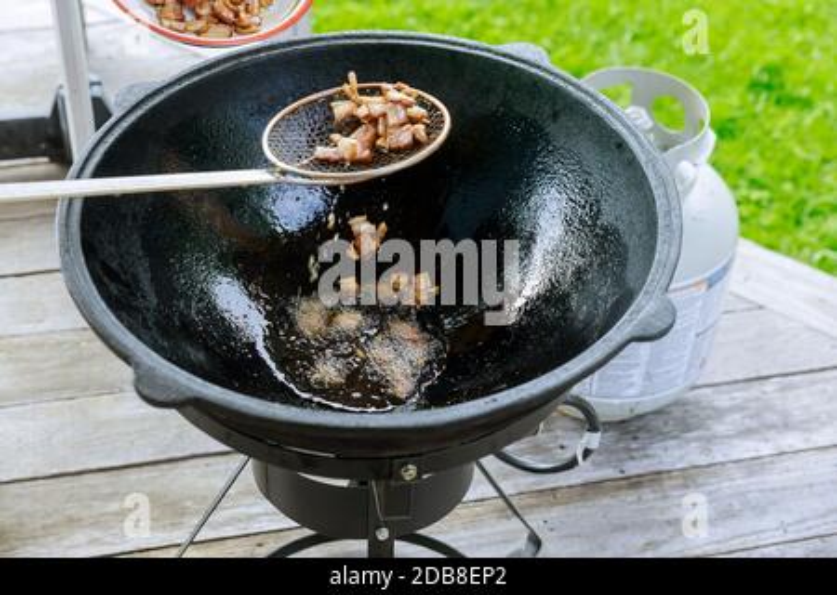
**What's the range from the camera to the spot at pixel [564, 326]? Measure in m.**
approximately 1.79 meters

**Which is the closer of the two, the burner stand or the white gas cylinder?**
the burner stand

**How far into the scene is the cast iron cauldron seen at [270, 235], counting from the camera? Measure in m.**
approximately 1.94 meters

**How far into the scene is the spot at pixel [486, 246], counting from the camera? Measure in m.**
approximately 1.93 meters

